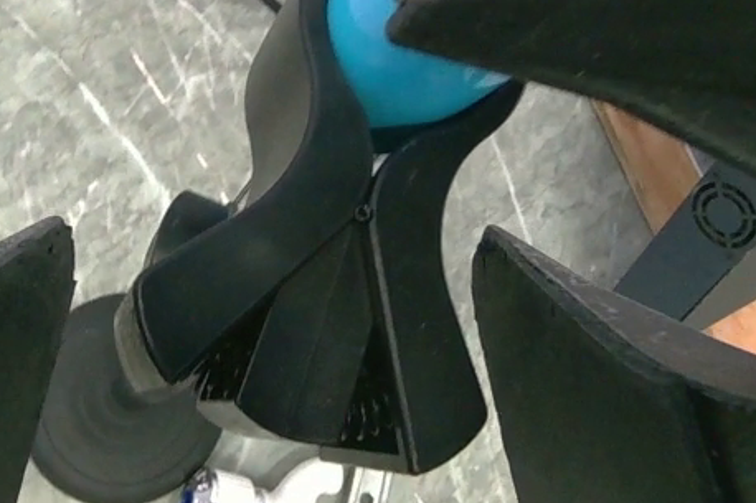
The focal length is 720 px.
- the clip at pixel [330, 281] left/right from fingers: right by 1.1 centimetres
